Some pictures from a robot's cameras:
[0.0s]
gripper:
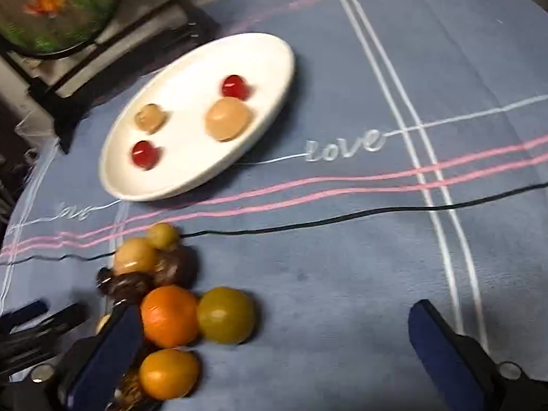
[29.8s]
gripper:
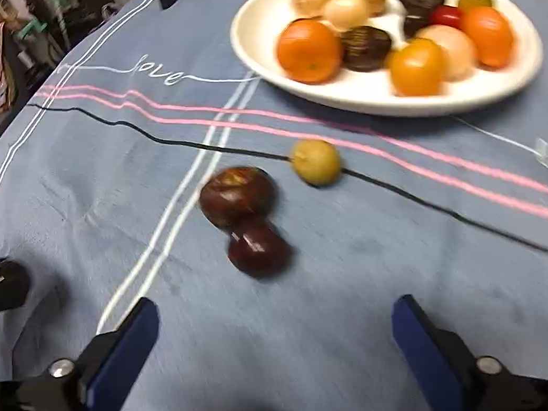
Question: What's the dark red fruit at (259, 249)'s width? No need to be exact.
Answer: 28 mm.

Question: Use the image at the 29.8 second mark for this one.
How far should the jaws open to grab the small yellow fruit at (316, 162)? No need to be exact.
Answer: 28 mm.

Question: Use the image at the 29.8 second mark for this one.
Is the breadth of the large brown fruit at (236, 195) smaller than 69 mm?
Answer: Yes.

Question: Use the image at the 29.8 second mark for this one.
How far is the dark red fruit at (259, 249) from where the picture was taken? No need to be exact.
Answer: 156 mm.

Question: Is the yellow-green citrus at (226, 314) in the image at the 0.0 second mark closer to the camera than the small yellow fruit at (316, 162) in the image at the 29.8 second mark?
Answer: No.

